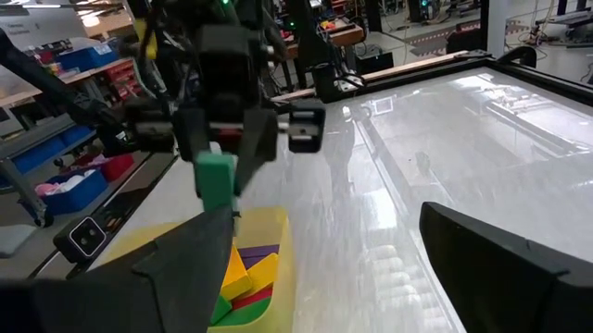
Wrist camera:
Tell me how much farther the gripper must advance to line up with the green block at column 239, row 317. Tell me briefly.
I'd say 8.2 cm.
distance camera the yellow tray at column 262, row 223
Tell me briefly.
It's roughly 30.5 cm from the lens.
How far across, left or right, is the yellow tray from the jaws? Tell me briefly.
4.4 cm to the left.
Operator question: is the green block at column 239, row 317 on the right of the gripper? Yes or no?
No.
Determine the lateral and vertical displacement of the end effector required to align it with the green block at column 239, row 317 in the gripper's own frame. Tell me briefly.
Shift 5.4 cm to the left and 13.4 cm down.
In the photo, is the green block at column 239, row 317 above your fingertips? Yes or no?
No.
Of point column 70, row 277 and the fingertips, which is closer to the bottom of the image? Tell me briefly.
Point column 70, row 277 is nearer the bottom of the image than the fingertips.
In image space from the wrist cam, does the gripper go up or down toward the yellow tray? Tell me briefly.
Down, in the camera frame.
